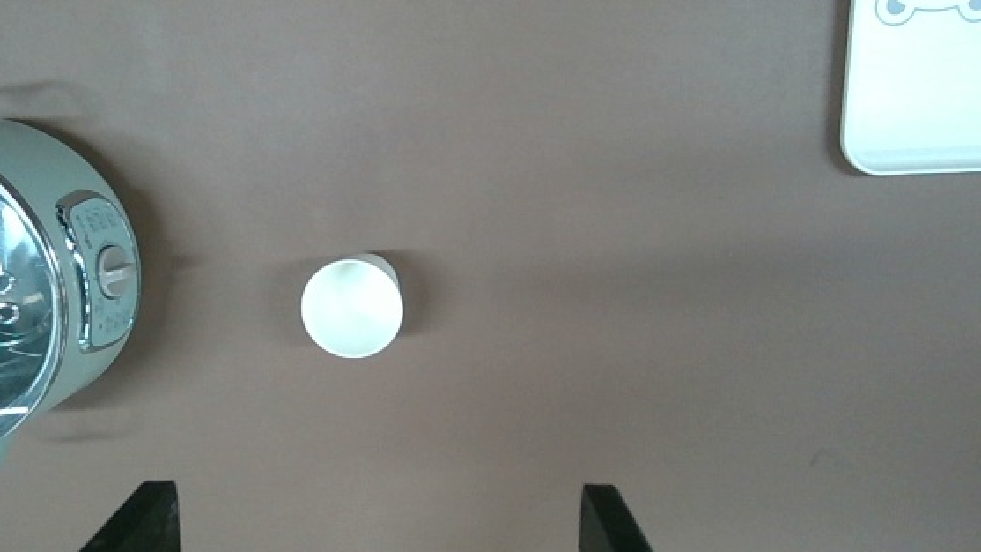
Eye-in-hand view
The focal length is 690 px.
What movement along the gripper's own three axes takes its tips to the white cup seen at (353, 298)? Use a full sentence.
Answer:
Along the gripper's own axes, the white cup seen at (353, 298) is offset from the fingertips by 4.3cm left, 0.5cm up and 35.0cm forward.
